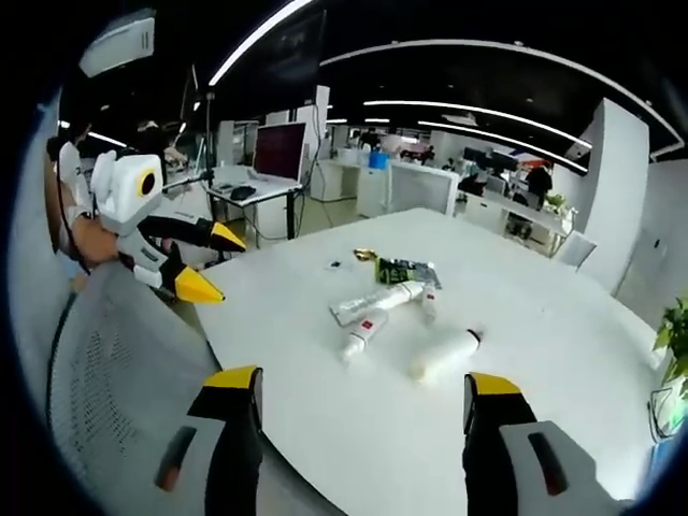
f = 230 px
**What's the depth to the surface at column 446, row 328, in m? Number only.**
0.396

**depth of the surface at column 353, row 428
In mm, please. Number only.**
226

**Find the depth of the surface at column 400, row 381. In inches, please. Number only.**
11.6

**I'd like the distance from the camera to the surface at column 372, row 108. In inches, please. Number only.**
191.1

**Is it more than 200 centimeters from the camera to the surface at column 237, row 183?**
No.

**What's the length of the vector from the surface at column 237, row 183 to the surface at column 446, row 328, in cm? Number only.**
89.8

